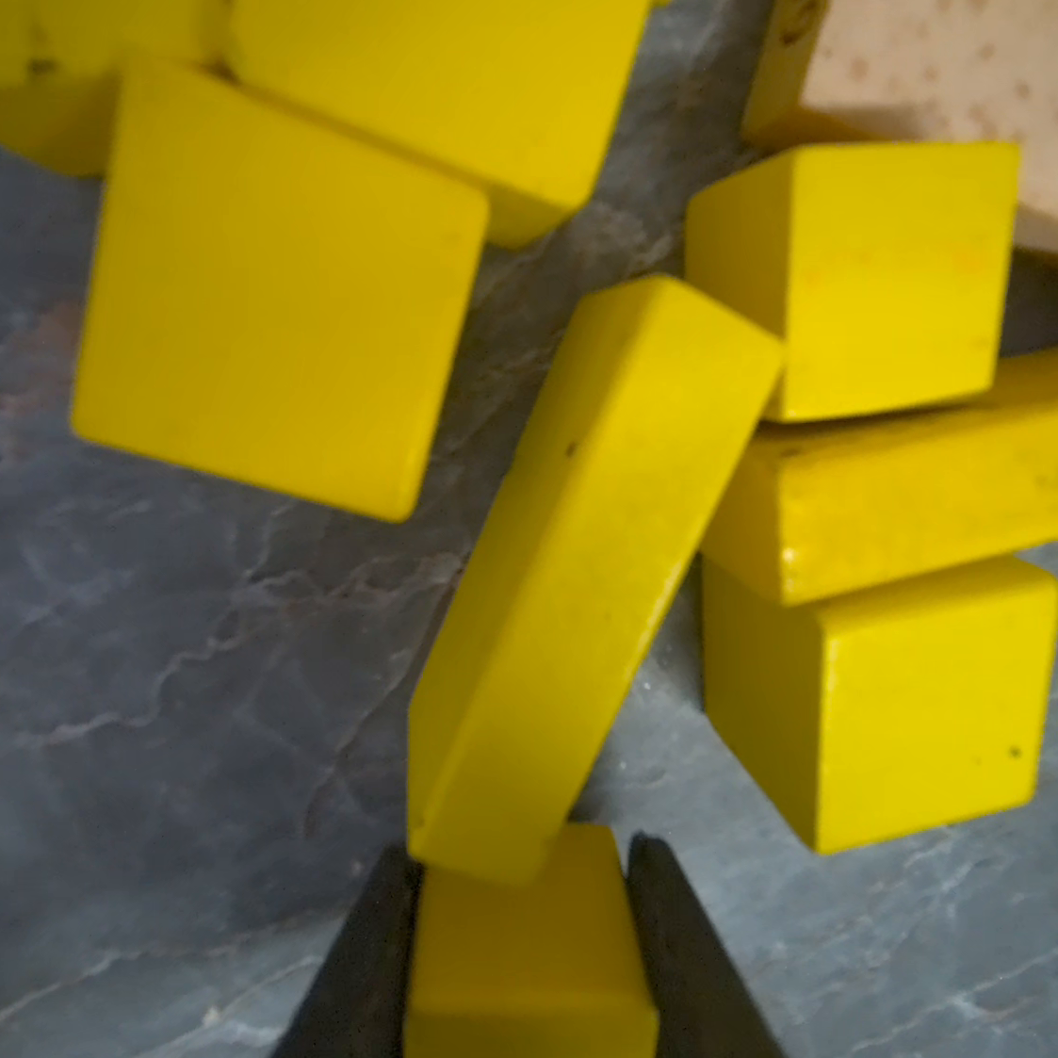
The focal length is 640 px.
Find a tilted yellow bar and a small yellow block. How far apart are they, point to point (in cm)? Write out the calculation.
Tilted yellow bar: at (583, 574), depth ≈ 6.2 cm
Small yellow block: at (525, 983), depth ≈ 6.9 cm
Difference across the image ≈ 4.2 cm
Depth difference = 6.9 - 6.2 = 0.7 cm
Total distance = √(difference across the image² + depth difference²) = √(4.2² + 0.7²) = 4.3 cm
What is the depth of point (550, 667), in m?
0.064
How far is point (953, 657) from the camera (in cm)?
7.2
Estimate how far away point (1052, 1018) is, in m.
0.141
